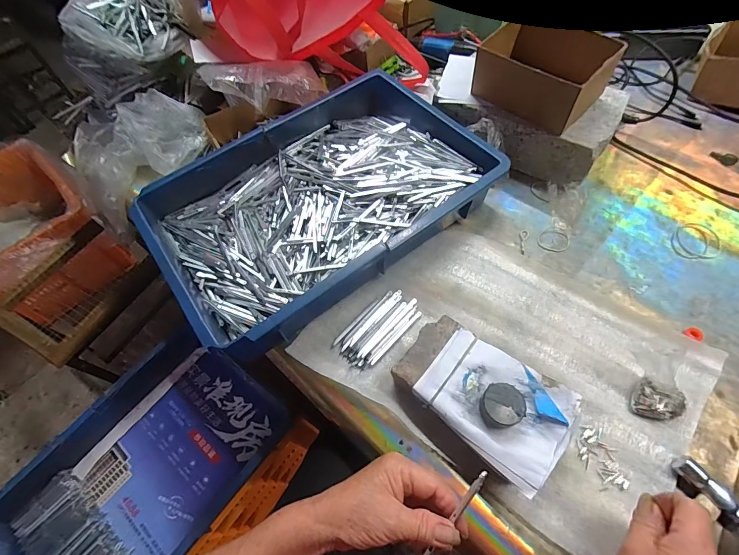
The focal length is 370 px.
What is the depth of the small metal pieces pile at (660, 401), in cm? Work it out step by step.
Edges: (630, 392), (684, 412)
Physical size ≈ 6.0 cm
Size in the image = √((684 - 630)² + (412 - 392)²) = 58 px
Distance from the camera = focal length · physical size / size in the image = 370 · 6.0 / 58 = 38.3 cm
